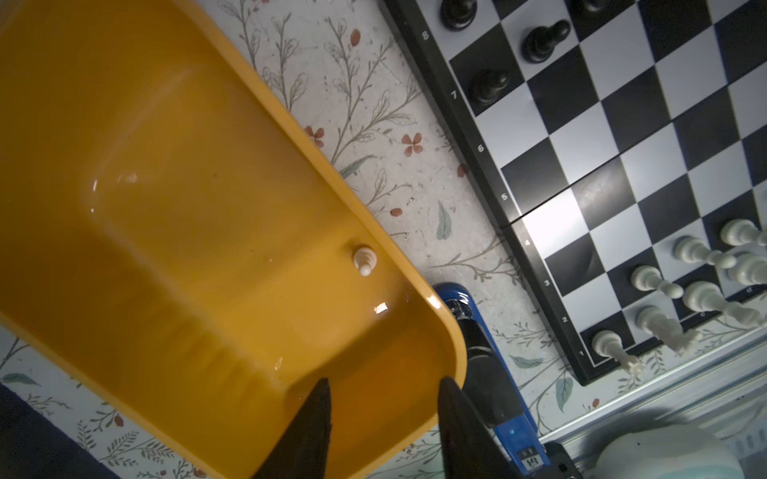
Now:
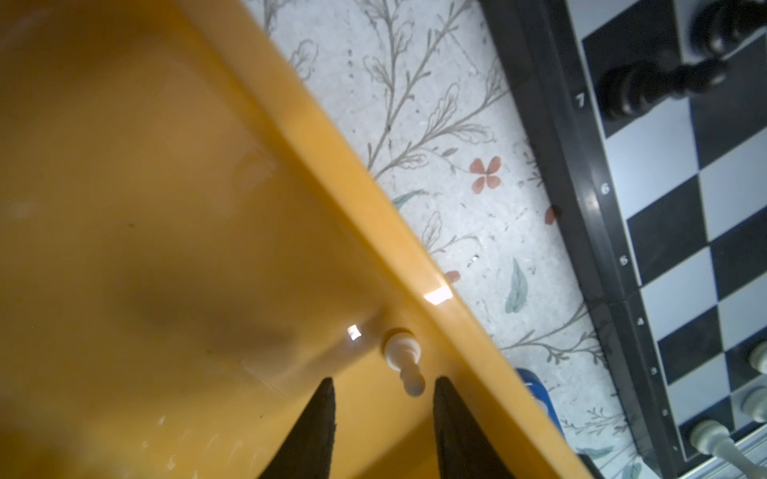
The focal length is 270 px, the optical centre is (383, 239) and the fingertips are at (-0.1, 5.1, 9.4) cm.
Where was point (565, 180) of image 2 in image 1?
[457, 144]
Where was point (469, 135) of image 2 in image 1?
[399, 120]
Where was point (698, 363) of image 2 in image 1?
[587, 280]
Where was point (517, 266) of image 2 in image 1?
[442, 206]
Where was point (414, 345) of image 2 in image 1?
[370, 253]
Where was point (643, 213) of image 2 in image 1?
[513, 164]
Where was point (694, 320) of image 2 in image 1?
[572, 244]
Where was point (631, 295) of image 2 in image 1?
[515, 222]
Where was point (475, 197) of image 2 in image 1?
[407, 159]
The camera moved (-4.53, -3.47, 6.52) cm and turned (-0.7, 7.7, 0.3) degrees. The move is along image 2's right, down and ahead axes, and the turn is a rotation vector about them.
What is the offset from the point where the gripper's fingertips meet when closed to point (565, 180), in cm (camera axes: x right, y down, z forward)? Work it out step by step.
Same point in image 1: (457, 144)
Lens distortion: small
Without the rotation = (457, 144) rotated by (0.7, -7.7, -0.3) degrees = (419, 143)
Disparity in x = 419 - 565 = -146 px
Pixels from centre = 419 - 383 = 36 px
Depth = (focal length * move right - pixels from centre * move ahead) / disparity = (270 * (-4.53) - 36 * 6.52) / (-146) = (-1223.1 - 234.72) / (-146) = -1457.82 / (-146) = 10.0 cm
Right of the camera = (x - centre x) * depth / focal length = (565 - 383) * 10.0 / 270 = 6.7 cm
Down from the camera = (y - centre y) * depth / focal length = (180 - 239) * 10.0 / 270 = -2.2 cm
Offset = (right, down, depth) - fingertips = (6.7, -2.2, 10.0) - (-0.1, 5.1, 9.4) = (6.8, -7.3, 0.6) cm
Between the fingers? no
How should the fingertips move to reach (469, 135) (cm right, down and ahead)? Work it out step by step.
Same point in image 1: (399, 120)
Lens distortion: small
Without the rotation = (399, 120) rotated by (0.7, -7.7, -0.3) degrees = (362, 116)
Disparity in x = 362 - 469 = -107 px
Pixels from centre = 362 - 383 = -21 px
Depth = (focal length * move right - pixels from centre * move ahead) / disparity = (270 * (-4.53) - (-21) * 6.52) / (-107) = (-1223.1 - (-136.92)) / (-107) = -1086.18 / (-107) = 10.2 cm
Right of the camera: about 3.2 cm
Down from the camera: about -3.7 cm
Offset = (right, down, depth) - fingertips = (3.2, -3.7, 10.2) - (-0.1, 5.1, 9.4) = (3.3, -8.8, 0.8) cm
Between the fingers? no
